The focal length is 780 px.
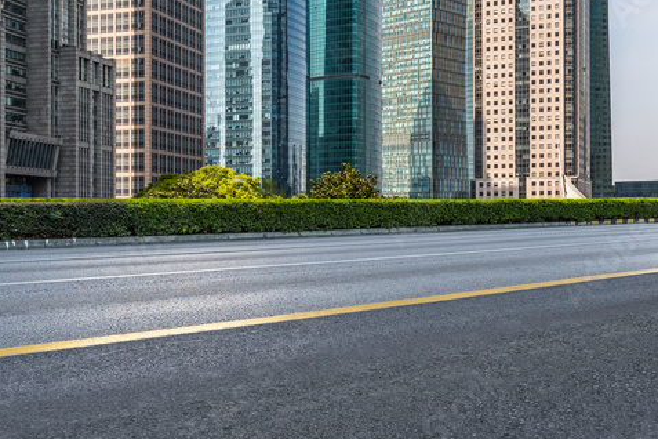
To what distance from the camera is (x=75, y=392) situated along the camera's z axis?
12.6 feet

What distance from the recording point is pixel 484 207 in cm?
3239

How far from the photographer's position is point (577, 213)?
37.1m

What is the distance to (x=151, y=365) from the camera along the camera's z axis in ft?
14.6

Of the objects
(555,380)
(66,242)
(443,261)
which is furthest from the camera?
(66,242)

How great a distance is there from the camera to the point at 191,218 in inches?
913

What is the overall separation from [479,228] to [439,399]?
88.0 feet

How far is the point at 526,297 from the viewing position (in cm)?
759

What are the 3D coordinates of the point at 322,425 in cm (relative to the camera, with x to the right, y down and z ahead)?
(-3, 88, 335)

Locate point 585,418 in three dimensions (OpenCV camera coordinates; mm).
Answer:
(1164, 905, 3585)

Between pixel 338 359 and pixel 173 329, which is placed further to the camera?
pixel 173 329

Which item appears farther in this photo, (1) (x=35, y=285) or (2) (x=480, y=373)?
(1) (x=35, y=285)

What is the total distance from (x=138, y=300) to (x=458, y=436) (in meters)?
4.72

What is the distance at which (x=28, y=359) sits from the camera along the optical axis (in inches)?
180

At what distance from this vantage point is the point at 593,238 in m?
20.2

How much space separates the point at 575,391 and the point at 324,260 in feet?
27.4

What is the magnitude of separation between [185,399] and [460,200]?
95.2ft

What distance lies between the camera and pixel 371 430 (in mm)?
3322

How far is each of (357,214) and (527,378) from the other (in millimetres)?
23351

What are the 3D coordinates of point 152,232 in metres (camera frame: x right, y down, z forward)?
(-5.09, 0.37, 22.31)

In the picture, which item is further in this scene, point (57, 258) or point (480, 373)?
point (57, 258)

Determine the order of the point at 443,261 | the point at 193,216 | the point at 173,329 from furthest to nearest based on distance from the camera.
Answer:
the point at 193,216
the point at 443,261
the point at 173,329

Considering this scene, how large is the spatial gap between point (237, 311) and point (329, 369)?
227 centimetres
